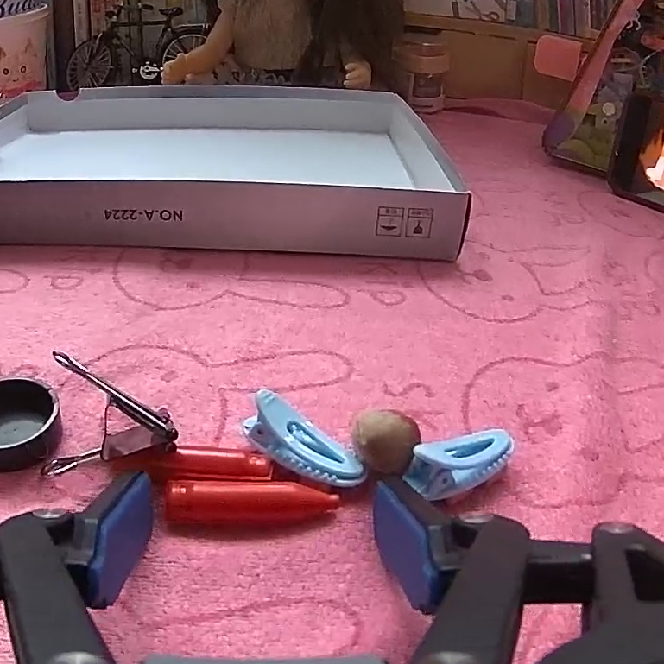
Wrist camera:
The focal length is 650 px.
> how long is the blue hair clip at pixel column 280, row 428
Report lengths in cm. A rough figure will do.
Approx. 3 cm.
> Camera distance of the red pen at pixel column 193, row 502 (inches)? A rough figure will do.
Approx. 7 in.
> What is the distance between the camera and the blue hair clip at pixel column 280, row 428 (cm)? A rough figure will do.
Approx. 18 cm.
